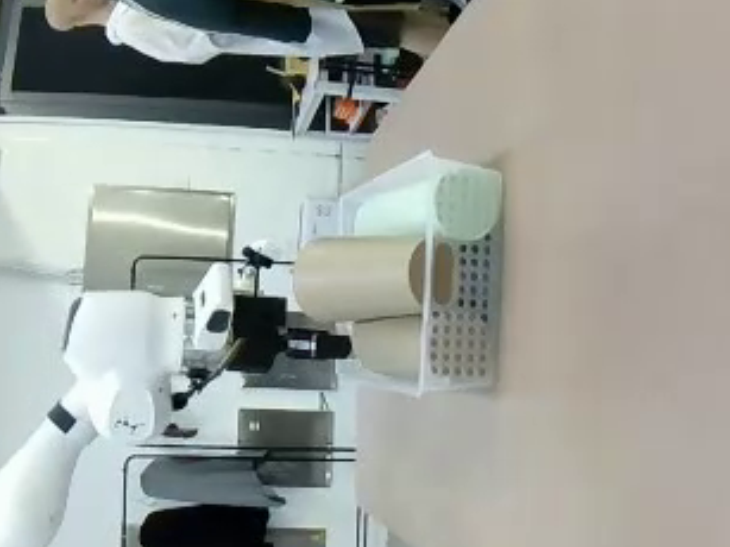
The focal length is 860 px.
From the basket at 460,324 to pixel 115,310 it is 38 cm.
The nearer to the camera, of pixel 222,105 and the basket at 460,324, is the basket at 460,324.
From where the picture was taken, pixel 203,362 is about 91 cm away.
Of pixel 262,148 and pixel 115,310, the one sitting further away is pixel 262,148.
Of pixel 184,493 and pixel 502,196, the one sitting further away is pixel 184,493.
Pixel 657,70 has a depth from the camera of 51 cm.
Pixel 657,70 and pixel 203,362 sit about 58 cm from each other.
